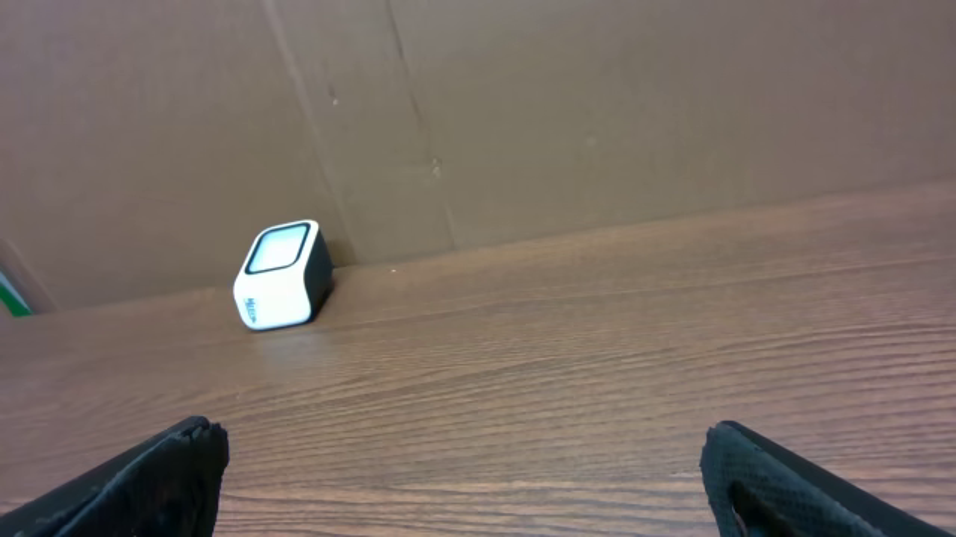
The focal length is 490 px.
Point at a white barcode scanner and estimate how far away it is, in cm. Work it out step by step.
Location: (284, 281)
Edge pixels: (233, 285), (331, 265)
Size in the image = √((331 - 233)² + (285 - 265)²) = 100 px
Real size ≈ 11.8 cm
Distance from the camera = focal length · real size / size in the image = 490 · 11.8 / 100 = 57.8 cm
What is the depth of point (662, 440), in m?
0.31
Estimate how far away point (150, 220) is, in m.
0.73
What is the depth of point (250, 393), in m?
0.47
